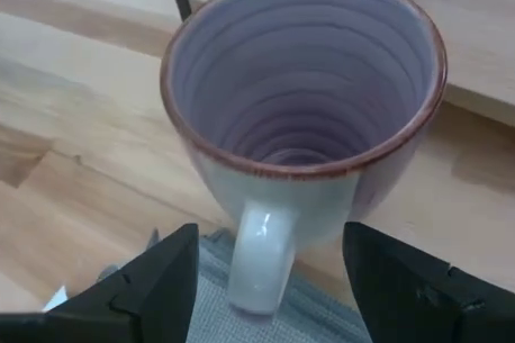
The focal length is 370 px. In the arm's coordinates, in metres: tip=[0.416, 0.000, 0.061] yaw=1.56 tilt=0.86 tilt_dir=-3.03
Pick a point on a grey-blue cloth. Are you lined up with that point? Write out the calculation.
Grey-blue cloth: pixel (314, 340)
Going straight down, the gripper lands at: (271, 235)
Offset right in the image ≈ 0.013 m
Offset up in the image ≈ -0.025 m
Image right, in the arm's axes = (cos(yaw), sin(yaw)) = (cos(1.56), sin(1.56)) = (0.011, 1.000)
Image up, in the arm's axes = (-sin(yaw), cos(yaw)) = (-1.000, 0.011)
Move = offset right × image right + offset up × image up = 0.013 × (0.011, 1.000) + (-0.025) × (-1.000, 0.011) = (0.025, 0.013) m
Target = tip + move = (0.416, 0.000) + (0.025, 0.013) = (0.441, 0.013) m
Distance to move = √(0.025² + 0.013²) = 0.028 m
Lined up (within 0.02 m)? 0.028 ≥ 0.02, so no
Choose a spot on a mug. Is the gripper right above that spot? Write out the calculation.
Mug: pixel (304, 71)
Going straight down, the gripper lands at: (271, 235)
Offset right in the image ≈ 0.016 m
Offset up in the image ≈ 0.077 m
Image right, in the arm's axes = (cos(yaw), sin(yaw)) = (cos(1.56), sin(1.56)) = (0.011, 1.000)
Image up, in the arm's axes = (-sin(yaw), cos(yaw)) = (-1.000, 0.011)
Move = offset right × image right + offset up × image up = 0.016 × (0.011, 1.000) + 0.077 × (-1.000, 0.011) = (-0.077, 0.017) m
Target = tip + move = (0.416, 0.000) + (-0.077, 0.017) = (0.339, 0.017) m
Distance to move = √((-0.077)² + 0.017²) = 0.079 m
Lined up (within 0.02 m)? 0.079 ≥ 0.02, so no
